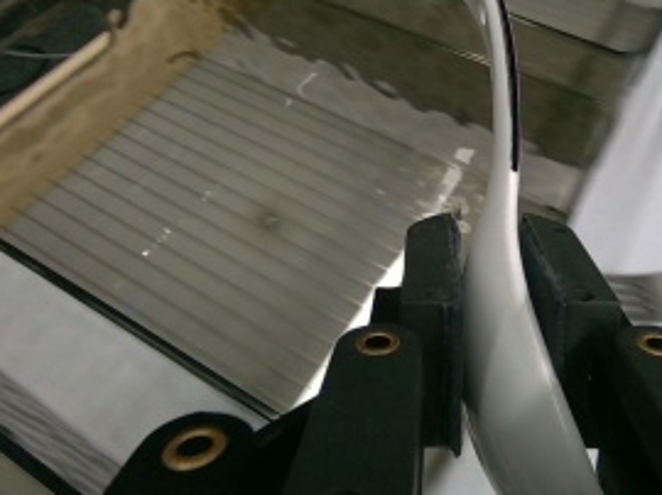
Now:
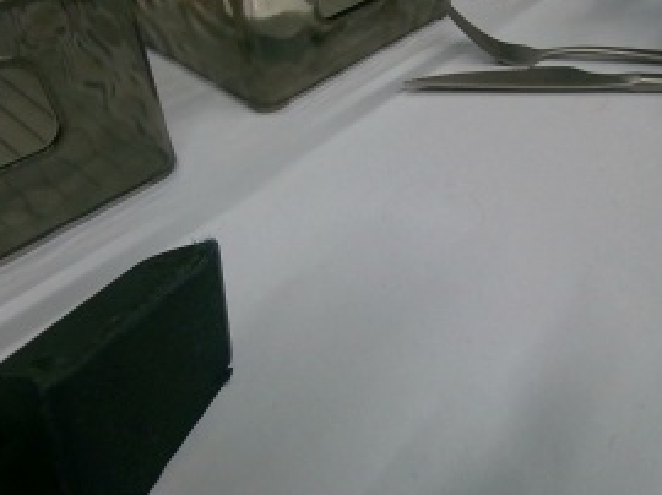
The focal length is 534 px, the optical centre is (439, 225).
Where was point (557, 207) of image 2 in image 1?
out of view
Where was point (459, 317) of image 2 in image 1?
out of view
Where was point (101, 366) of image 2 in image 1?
on the gripper
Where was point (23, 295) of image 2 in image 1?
out of view
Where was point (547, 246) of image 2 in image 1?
out of view
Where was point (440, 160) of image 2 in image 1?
out of view
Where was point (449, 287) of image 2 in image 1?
out of view
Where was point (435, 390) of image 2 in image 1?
out of view
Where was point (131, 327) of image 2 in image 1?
on the gripper
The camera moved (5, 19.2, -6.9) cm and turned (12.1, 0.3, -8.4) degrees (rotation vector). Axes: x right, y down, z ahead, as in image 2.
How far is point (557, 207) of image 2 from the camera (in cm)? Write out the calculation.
In image 1: out of view, so can't triangulate
Depth ≈ 22.2 cm
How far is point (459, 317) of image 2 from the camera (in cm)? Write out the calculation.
In image 1: out of view, so can't triangulate
Depth ≈ 18.0 cm
